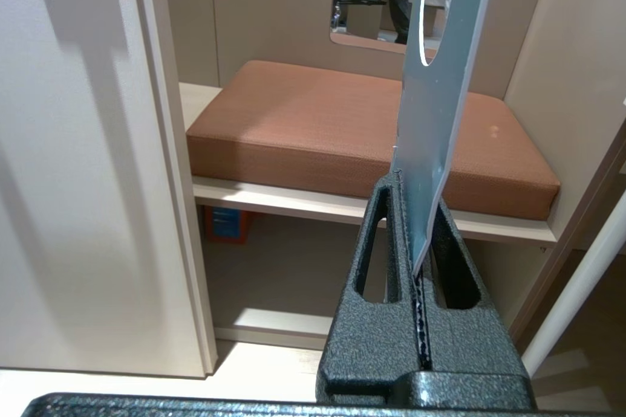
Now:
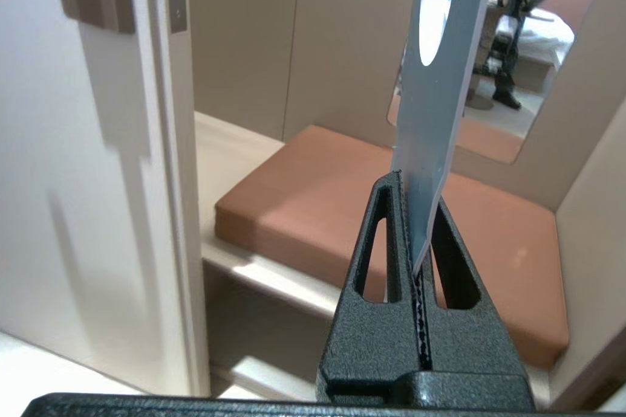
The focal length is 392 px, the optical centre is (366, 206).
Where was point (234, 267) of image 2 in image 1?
[224, 197]
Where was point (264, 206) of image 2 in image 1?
[240, 126]
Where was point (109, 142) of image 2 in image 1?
[66, 40]
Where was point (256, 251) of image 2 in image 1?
[242, 179]
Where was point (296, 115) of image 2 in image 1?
[231, 53]
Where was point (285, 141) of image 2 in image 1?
[222, 85]
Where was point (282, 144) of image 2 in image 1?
[219, 89]
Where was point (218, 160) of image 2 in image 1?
hidden
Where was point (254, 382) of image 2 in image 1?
[258, 328]
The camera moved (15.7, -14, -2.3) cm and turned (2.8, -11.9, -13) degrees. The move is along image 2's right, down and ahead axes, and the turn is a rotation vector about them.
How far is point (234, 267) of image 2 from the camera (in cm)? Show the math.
Match in image 1: (224, 197)
Lens distortion: small
With the camera's turn undone = (224, 197) rotated by (-2.8, 11.9, 13) degrees = (314, 195)
Parallax in x = 314 − 234 = 80 px
Pixels from centre = 314 − 366 = -52 px
Depth = (focal length × move right − pixels from centre × move ahead) / parallax = (392 × 15.7 − (-52) × (-2.3)) / 80 = (6154.4 − 119.6) / 80 = 6034.8 / 80 = 75.4 cm
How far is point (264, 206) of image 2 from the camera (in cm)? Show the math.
Match in image 1: (240, 126)
Lens distortion: small
With the camera's turn undone = (240, 126) rotated by (-2.8, 11.9, 13) degrees = (343, 132)
Parallax in x = 343 − 264 = 79 px
Pixels from centre = 343 − 366 = -23 px
Depth = (focal length × move right − pixels from centre × move ahead) / parallax = (392 × 15.7 − (-23) × (-2.3)) / 79 = (6154.4 − 52.9) / 79 = 6101.5 / 79 = 77.2 cm
